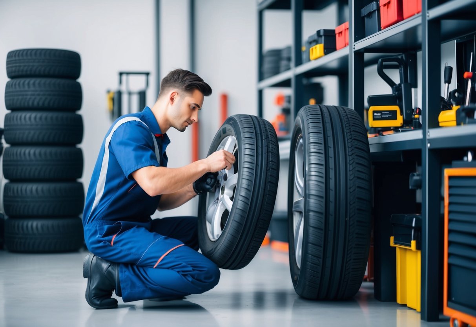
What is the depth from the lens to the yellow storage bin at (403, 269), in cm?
256.2
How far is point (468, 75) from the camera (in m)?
2.65
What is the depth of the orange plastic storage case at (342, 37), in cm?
372.7
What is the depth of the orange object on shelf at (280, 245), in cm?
504.7
